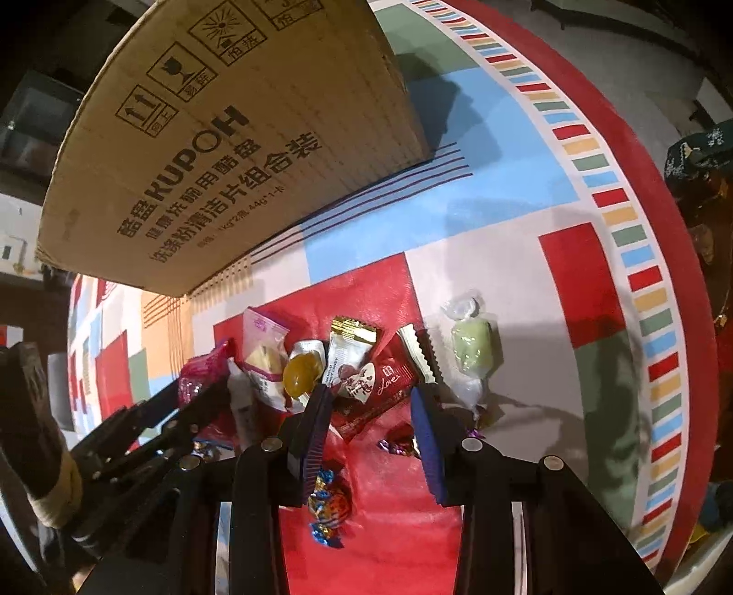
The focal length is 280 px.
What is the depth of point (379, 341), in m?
0.148
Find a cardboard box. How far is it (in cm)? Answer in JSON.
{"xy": [230, 118], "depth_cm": 8.2}
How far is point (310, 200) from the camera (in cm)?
15.3
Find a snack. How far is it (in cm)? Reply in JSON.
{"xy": [352, 342], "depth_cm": 14.6}
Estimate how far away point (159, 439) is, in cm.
10.3
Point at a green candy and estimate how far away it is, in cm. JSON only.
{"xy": [472, 333], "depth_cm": 12.3}
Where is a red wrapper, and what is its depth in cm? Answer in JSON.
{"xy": [385, 379], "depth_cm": 11.9}
